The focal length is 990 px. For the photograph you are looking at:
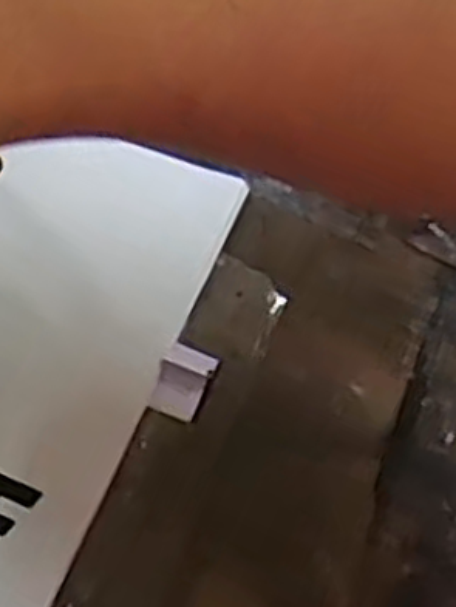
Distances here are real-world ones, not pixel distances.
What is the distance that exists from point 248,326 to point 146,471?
100 mm

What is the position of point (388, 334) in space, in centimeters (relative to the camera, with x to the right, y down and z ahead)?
(9.1, 1.7, 57.0)

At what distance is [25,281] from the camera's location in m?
0.574

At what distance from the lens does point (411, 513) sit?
53.0 centimetres

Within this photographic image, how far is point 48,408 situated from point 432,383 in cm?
21.2

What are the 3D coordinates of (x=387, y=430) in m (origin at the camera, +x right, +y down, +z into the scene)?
(0.086, 0.068, 0.550)

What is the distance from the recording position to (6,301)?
1.872ft

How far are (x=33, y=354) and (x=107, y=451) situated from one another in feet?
0.235

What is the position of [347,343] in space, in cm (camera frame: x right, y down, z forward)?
(6.7, 2.2, 56.9)

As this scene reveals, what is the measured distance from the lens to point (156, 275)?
22.61 inches

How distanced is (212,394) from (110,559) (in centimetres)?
10.3

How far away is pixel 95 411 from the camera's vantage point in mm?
550

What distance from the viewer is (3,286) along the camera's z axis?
572mm

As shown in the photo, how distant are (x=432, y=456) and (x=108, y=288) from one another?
201 millimetres

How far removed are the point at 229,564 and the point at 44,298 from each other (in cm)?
18.1

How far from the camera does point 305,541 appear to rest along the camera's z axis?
0.524m

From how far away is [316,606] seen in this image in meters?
0.510

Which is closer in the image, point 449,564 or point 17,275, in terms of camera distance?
point 449,564

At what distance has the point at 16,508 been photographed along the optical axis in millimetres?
522
